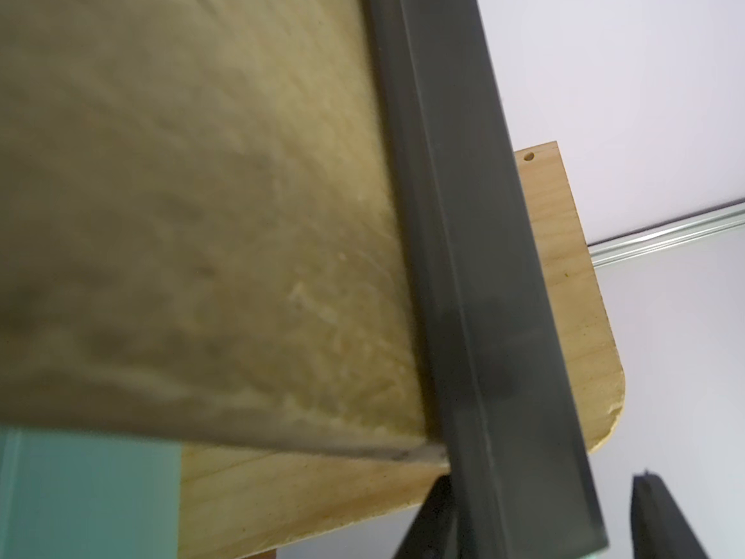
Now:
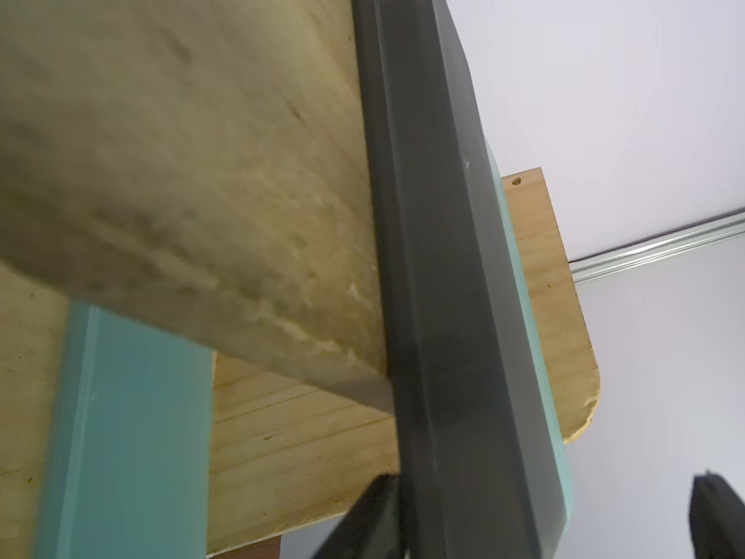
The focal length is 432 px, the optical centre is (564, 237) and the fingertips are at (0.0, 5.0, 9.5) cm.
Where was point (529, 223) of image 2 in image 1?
[544, 203]
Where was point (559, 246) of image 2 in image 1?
[577, 229]
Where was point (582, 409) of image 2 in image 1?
[605, 417]
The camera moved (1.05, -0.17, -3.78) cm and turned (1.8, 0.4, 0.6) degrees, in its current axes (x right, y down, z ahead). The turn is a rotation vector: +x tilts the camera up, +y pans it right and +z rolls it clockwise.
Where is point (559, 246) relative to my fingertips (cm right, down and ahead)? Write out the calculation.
In image 1: (577, 229)
Lens distortion: small
Without the rotation = (577, 229) rotated by (-1.8, -0.4, -0.6) degrees = (574, 242)
Shift in x = 574 − 559 = 15 px
Pixels from centre = 574 − 564 = 10 px
Depth = (focal length × move right − pixels from centre × move ahead) / shift = (432 × 1.05 − 10 × (-3.78)) / 15 = (453.6 − (-37.8)) / 15 = 491.4 / 15 = 32.8 cm
Right of the camera = (x − centre x) × depth / focal length = (559 − 564) × 32.8 / 432 = -0.4 cm
Down from the camera = (y − centre y) × depth / focal length = (246 − 237) × 32.8 / 432 = 0.7 cm
From the fingertips = (right, down, depth) − fingertips = (-0.4, 0.7, 32.8) − (0.0, 5.0, 9.5) = (-0.4, -4.3, 23.3) cm
Would closing now pinch that exact spot? no
